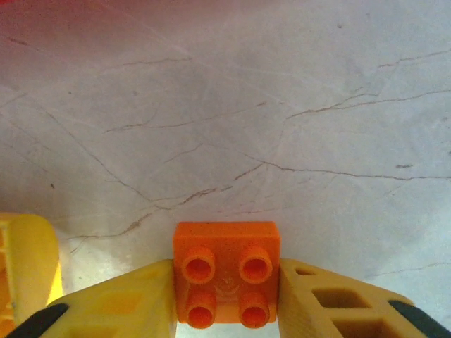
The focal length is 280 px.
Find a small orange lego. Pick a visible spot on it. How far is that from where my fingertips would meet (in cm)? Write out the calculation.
Where the fingertips would meet: pixel (226, 274), depth ≈ 9.3 cm
Small orange lego: pixel (226, 260), depth ≈ 8.2 cm
Forward = object depth - fingertip depth = 8.2 - 9.3 = -1.1 cm
Right of the fingertips ≈ 0.0 cm
Down from the fingertips ≈ -0.8 cm
Straight-line distance = √(forward² + right² + down²) = √((-1.1)² + 0.0² + (-0.8)²) = 1.4 cm
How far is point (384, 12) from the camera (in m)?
0.073
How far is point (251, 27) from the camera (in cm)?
7.4
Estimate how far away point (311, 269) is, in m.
0.080
